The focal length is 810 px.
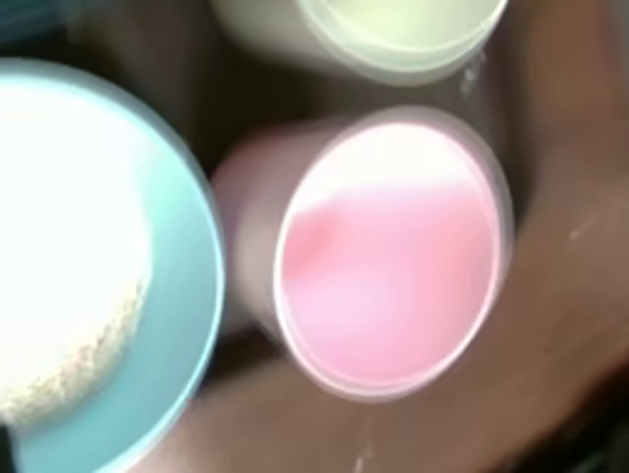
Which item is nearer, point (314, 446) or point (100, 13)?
point (100, 13)

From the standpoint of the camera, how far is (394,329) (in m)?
0.249

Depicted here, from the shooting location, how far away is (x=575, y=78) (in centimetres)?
35.9

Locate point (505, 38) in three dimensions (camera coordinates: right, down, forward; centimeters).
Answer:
(8.1, -8.3, 33.5)

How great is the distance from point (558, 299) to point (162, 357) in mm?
200

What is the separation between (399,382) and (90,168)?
111 millimetres

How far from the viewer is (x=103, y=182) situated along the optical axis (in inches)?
9.80

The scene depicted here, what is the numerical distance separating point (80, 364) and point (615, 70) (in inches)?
10.57

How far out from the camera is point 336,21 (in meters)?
0.207

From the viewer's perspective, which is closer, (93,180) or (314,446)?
(93,180)

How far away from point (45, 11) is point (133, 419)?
0.120 metres

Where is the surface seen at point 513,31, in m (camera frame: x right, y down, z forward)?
(0.084, -0.087, 0.337)

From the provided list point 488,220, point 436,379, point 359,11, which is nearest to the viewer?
point 359,11

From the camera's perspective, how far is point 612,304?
393mm

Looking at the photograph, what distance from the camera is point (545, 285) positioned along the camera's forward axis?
0.370 m

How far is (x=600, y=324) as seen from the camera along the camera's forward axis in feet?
1.283

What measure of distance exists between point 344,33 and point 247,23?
0.202 ft

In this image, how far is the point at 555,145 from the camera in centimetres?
35.9

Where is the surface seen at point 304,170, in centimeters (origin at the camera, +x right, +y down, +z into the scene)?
(-0.3, -1.8, 21.8)

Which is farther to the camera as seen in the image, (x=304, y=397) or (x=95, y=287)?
(x=304, y=397)

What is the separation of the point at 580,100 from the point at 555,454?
0.165 metres

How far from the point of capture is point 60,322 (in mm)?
257

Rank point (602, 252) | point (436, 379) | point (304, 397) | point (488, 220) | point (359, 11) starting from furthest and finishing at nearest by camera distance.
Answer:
1. point (602, 252)
2. point (436, 379)
3. point (304, 397)
4. point (488, 220)
5. point (359, 11)
